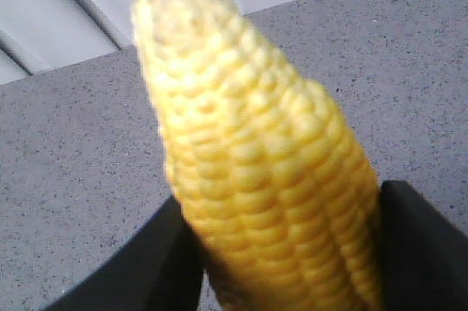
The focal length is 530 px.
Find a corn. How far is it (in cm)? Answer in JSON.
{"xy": [272, 178], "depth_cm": 9.3}
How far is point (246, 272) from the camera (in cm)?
10.0
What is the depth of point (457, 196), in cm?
44.7
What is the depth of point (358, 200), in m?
0.10
